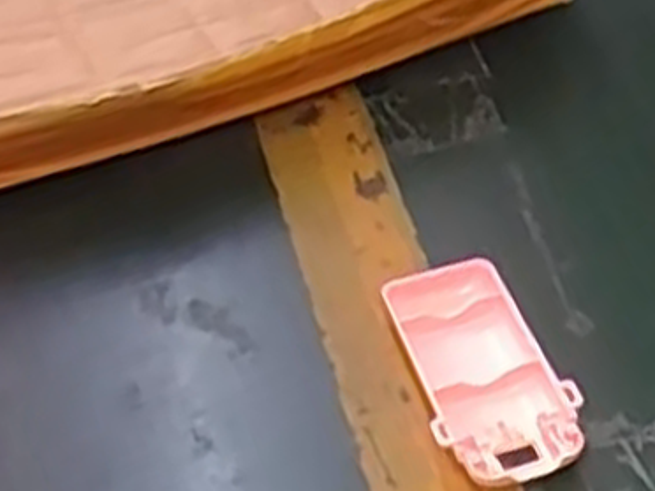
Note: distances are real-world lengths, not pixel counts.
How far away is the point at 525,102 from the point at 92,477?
253 millimetres

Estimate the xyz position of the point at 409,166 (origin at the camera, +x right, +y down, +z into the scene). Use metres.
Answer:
(0.035, -0.034, 0.551)

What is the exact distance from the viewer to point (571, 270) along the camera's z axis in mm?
511

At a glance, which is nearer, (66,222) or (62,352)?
(62,352)

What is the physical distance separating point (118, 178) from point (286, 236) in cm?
8.1

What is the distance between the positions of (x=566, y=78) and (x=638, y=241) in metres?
0.10

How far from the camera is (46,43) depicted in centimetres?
59.5

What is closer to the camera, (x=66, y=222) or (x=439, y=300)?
(x=439, y=300)

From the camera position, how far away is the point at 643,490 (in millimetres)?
441

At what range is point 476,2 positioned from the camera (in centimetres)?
56.8

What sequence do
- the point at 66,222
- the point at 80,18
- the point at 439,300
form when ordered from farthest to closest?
1. the point at 80,18
2. the point at 66,222
3. the point at 439,300

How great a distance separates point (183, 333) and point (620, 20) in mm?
261

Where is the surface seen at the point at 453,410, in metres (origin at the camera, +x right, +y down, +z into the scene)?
(0.044, 0.057, 0.452)

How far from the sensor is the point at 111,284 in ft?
1.70

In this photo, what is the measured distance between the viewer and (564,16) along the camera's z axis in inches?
23.58

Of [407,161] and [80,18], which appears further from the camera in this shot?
[80,18]

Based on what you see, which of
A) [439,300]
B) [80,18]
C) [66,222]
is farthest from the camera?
[80,18]

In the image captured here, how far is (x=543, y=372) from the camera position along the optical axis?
0.46 m

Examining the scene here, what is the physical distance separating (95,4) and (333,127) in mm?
137

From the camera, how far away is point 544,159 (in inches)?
21.98

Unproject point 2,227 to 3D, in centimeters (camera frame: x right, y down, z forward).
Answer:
(-13.0, -0.8, 53.5)

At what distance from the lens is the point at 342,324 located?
1.604ft
